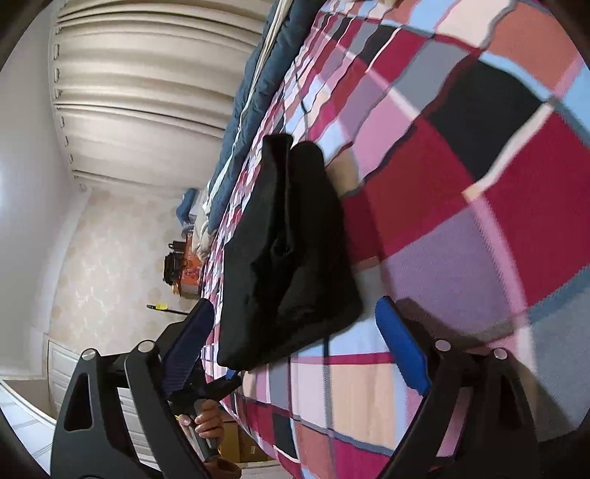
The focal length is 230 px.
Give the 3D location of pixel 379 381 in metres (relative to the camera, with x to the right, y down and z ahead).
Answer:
(0.050, 0.085, 0.106)

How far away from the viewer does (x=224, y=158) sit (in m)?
1.003

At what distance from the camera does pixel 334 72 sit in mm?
270

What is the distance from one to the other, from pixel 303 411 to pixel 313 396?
27 millimetres

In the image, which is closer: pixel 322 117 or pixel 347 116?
pixel 347 116

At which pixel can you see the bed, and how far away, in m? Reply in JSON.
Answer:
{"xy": [258, 73], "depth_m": 0.646}

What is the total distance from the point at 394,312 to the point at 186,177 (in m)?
2.263

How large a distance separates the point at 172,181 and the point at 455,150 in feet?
7.836

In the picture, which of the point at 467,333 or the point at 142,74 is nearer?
the point at 467,333

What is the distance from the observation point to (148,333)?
178.1cm

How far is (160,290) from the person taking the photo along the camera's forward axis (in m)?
2.028

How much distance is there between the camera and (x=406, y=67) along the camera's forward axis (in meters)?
0.131

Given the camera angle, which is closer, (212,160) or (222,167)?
(222,167)

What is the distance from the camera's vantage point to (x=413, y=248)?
113 mm

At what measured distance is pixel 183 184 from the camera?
207.2cm

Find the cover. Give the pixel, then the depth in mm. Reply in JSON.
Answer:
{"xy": [461, 221], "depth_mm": 87}

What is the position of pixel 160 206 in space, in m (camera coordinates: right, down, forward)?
(-1.603, -0.364, 2.342)

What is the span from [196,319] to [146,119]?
193.4cm

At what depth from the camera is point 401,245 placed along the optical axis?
4.82 inches
